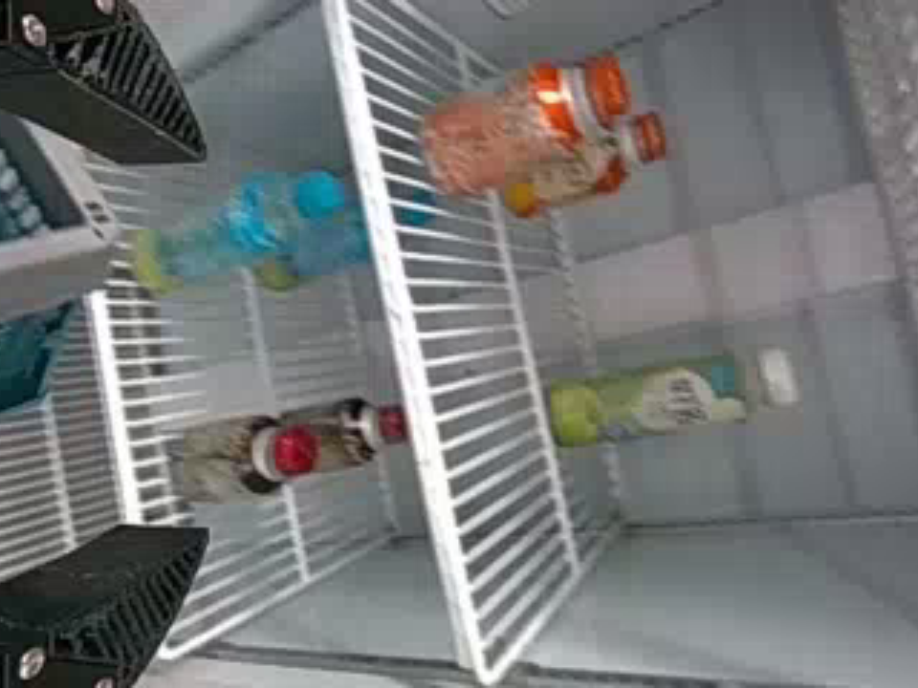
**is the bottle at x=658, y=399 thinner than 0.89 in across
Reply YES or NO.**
NO

